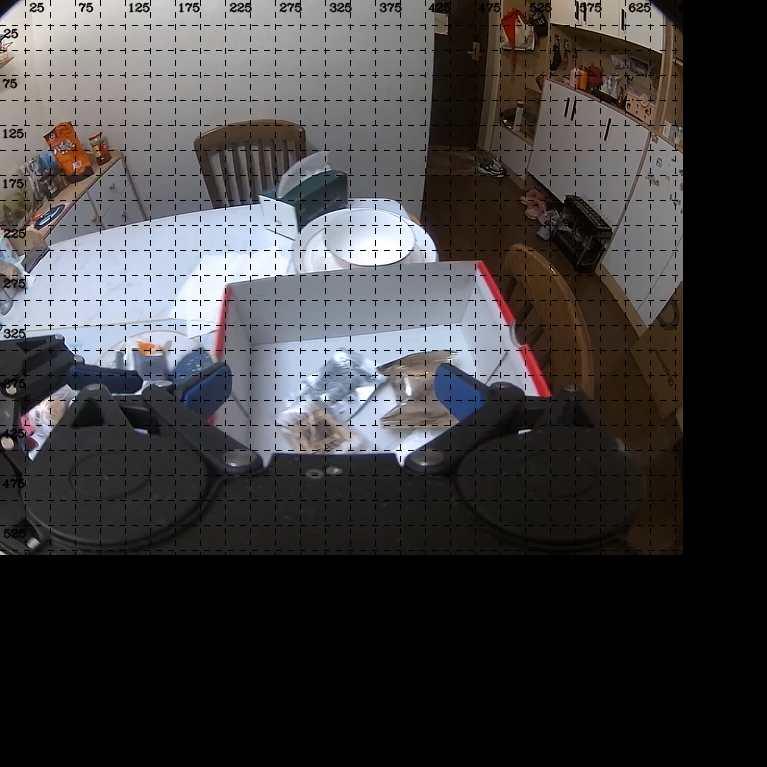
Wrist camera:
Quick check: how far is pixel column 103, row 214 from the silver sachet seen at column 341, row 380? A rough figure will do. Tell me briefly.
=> Best guess: 114cm.
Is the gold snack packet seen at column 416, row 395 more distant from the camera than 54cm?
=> No
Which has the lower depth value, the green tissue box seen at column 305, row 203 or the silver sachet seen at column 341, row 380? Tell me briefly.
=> Looks like the silver sachet.
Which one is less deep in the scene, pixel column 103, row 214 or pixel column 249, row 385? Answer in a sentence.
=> That's pixel column 249, row 385.
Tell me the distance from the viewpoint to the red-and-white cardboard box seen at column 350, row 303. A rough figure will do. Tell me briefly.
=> Looks like 36cm.
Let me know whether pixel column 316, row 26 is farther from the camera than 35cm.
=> Yes
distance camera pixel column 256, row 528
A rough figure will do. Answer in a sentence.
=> I'd say 4cm.
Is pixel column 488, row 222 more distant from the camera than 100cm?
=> Yes
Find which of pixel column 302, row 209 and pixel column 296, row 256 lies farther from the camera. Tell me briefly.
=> Pixel column 302, row 209, I'd say.
